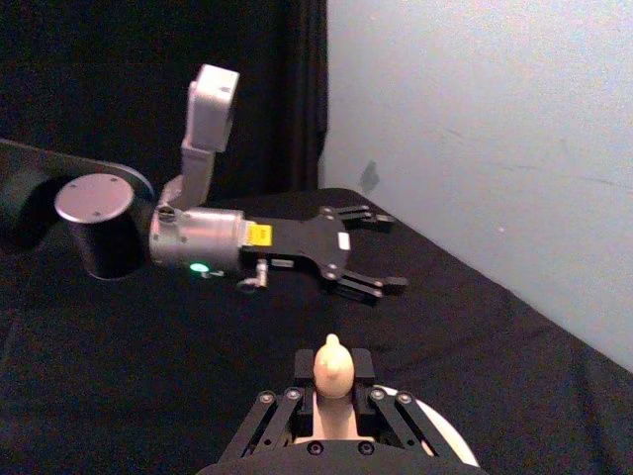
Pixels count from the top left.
Pixel (425, 326) — depth? No need to be exact. Roughly 458 millimeters from the viewpoint.
Pixel (339, 165) — depth? No need to be exact. Roughly 915 millimeters from the viewpoint.
Pixel (446, 169) — depth? No need to be exact. Roughly 608 millimeters from the viewpoint.
Pixel (585, 441) — depth? No need to be exact. Roughly 328 millimeters from the viewpoint.
Pixel (295, 72) — depth? No need to be exact. Roughly 878 millimeters from the viewpoint.
Pixel (162, 287) — depth? No need to be exact. Roughly 497 millimeters from the viewpoint.
